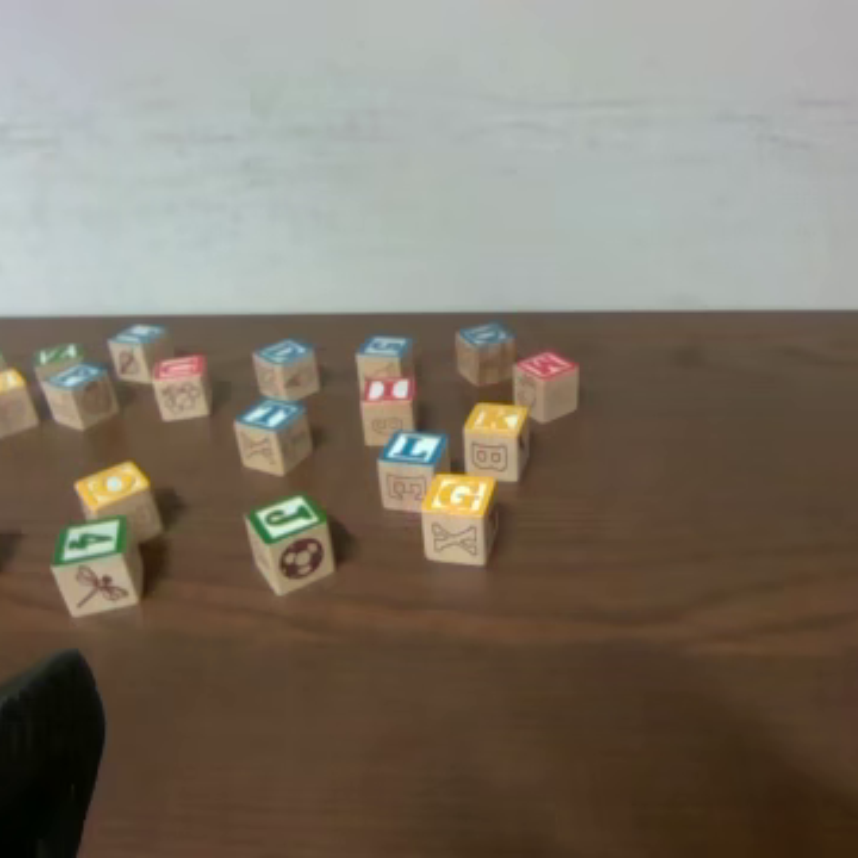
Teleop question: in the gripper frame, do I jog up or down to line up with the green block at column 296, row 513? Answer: Down.
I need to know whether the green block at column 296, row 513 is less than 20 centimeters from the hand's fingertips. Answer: No.
